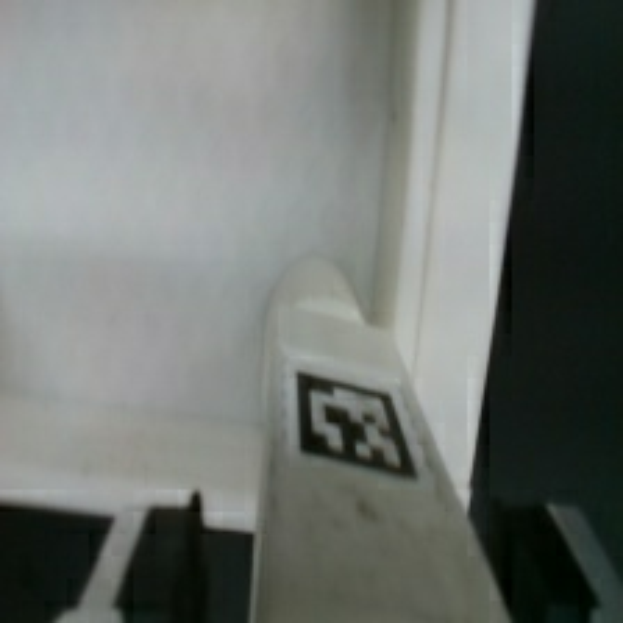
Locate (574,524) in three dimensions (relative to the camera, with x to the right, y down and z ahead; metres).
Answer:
(0.047, 0.022, 0.081)

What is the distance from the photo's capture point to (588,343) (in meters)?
0.159

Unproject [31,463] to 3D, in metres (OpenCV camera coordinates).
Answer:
(-0.082, 0.025, 0.127)

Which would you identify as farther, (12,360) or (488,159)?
(12,360)

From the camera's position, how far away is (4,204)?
0.442 ft

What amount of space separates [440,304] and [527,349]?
5.4 centimetres

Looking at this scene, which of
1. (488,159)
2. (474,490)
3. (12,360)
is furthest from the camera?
(474,490)

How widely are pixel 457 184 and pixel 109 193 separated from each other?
10.4 cm

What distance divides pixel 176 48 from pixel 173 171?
21 mm

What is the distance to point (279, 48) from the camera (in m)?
0.134

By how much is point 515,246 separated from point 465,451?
0.047m

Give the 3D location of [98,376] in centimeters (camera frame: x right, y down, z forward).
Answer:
(-7.2, 1.3, 14.6)

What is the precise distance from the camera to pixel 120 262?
0.461 ft

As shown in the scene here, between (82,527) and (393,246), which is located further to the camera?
(82,527)

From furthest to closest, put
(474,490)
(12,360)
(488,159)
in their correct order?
(474,490) > (12,360) > (488,159)

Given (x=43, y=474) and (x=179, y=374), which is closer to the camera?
(x=43, y=474)

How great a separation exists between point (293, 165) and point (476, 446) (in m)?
0.088

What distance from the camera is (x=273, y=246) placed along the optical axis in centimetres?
14.4

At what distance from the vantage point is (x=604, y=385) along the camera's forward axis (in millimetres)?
163

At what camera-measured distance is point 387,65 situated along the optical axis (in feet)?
0.451

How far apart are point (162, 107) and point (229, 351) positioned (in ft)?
0.159

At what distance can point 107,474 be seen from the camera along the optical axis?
12.7 centimetres

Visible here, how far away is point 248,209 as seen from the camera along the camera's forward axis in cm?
14.1
